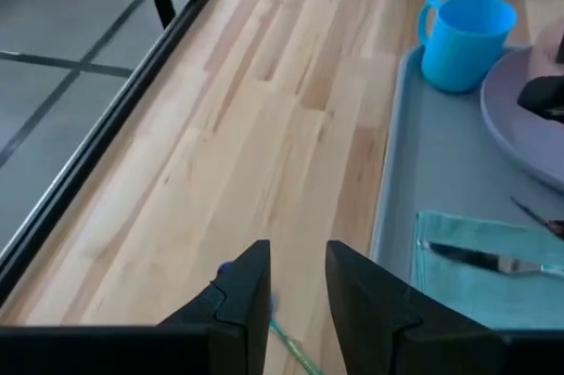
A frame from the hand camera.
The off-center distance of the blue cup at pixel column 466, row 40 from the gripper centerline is 8 inches to the right.
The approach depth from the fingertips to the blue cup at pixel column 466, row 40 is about 13 inches.
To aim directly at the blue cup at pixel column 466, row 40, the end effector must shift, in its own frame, up.
